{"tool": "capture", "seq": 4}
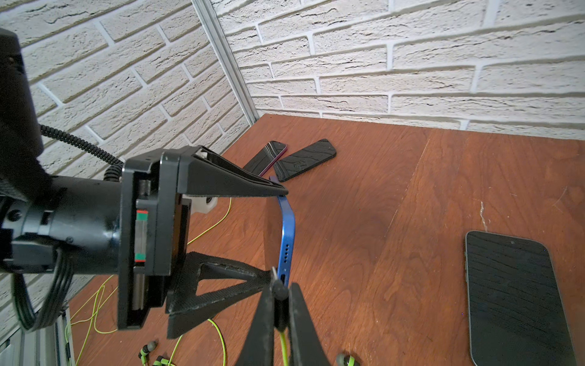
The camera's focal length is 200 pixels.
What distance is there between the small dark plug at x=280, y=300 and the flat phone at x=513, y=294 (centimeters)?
29.3
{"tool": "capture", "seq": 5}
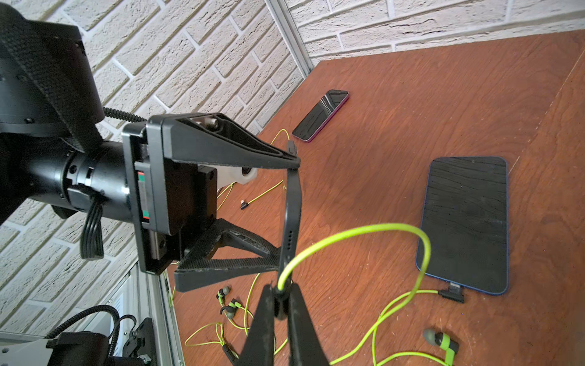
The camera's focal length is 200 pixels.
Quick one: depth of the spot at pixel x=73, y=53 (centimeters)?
11.9
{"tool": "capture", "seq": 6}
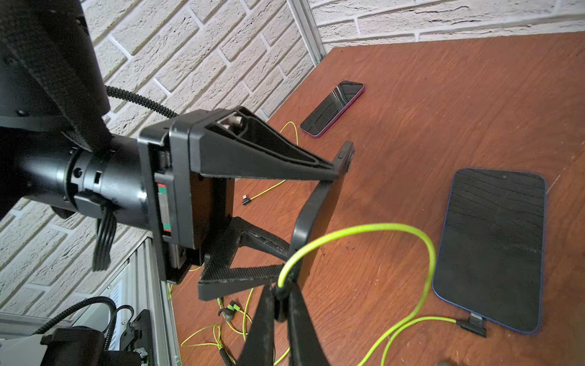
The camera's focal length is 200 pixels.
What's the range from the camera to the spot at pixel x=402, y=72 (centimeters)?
39.3
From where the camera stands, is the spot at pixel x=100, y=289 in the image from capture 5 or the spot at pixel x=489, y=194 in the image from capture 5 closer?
spot at pixel x=489, y=194 in the image from capture 5
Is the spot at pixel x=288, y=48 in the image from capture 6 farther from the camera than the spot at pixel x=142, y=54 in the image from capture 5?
yes
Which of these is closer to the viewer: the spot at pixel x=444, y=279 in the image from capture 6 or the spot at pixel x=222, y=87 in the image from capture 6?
spot at pixel x=444, y=279 in the image from capture 6
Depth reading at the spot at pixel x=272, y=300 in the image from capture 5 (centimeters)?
7.7
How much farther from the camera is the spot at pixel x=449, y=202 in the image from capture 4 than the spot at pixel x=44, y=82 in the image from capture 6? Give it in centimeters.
22.3
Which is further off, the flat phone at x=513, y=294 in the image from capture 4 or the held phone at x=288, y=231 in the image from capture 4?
flat phone
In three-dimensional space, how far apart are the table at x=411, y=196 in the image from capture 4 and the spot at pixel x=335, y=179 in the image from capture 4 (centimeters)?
13.4
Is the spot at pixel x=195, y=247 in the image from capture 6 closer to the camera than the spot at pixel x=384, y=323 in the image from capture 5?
yes
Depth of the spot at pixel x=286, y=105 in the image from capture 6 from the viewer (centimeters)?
56.0
